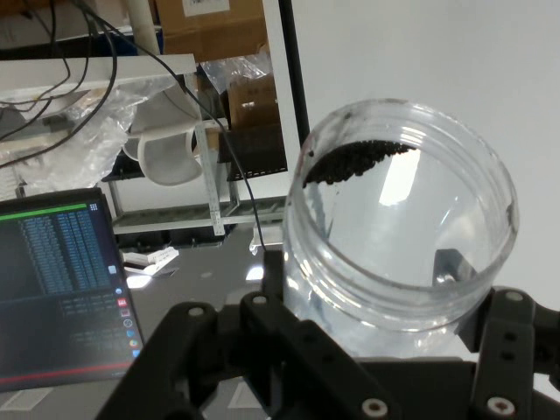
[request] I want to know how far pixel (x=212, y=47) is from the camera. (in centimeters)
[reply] Depth: 118.1 cm.
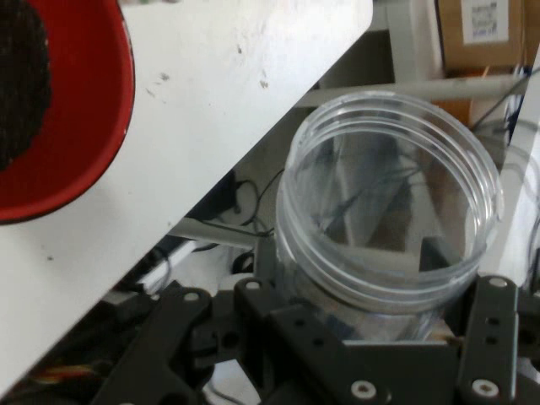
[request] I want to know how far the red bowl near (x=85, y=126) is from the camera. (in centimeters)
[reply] Depth: 28.9 cm.
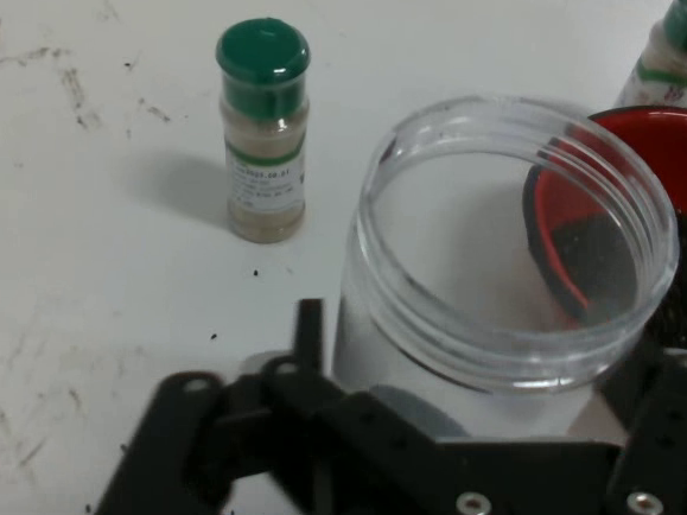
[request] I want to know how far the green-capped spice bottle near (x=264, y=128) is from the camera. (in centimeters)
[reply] Depth: 29.0 cm.
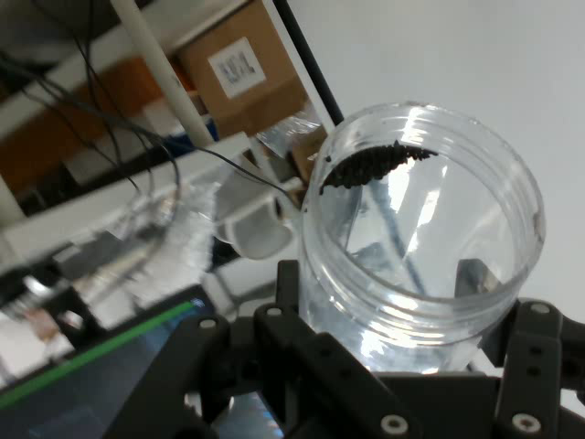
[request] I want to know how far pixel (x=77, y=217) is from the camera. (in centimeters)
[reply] Depth: 66.4 cm.
